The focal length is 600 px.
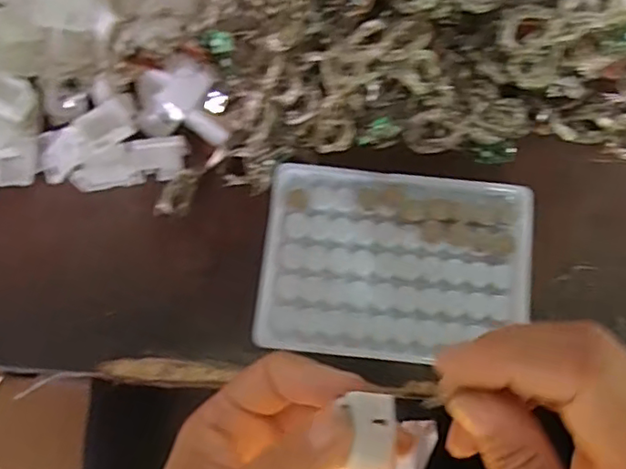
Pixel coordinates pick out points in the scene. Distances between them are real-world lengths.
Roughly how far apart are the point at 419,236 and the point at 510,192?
5.3cm

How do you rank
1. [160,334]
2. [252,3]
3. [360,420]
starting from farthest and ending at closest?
[160,334] > [252,3] > [360,420]

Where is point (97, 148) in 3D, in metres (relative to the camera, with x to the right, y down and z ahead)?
(-0.114, -0.045, 0.320)

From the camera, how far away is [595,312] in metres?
0.31

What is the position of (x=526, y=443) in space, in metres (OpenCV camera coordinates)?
(0.068, 0.066, 0.190)

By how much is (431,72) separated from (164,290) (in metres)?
0.18

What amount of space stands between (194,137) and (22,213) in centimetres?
10.3

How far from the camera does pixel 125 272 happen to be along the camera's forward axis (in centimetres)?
32.8

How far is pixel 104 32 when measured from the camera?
1.012 feet

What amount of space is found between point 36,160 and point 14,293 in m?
0.07

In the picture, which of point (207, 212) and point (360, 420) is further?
point (207, 212)

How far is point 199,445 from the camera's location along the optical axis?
237 millimetres

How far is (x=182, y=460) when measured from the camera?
235 mm

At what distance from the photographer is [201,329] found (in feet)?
1.03

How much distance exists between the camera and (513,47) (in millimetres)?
279

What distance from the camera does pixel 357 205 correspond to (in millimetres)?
308

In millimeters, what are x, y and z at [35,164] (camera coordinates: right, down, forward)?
(-153, -38, 333)

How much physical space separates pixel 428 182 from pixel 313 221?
0.206ft

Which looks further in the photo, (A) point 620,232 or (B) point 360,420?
(A) point 620,232

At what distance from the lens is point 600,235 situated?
32.2 centimetres

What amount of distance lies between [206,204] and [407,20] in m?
0.14

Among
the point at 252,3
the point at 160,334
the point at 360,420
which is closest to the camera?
the point at 360,420

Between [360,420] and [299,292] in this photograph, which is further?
[299,292]
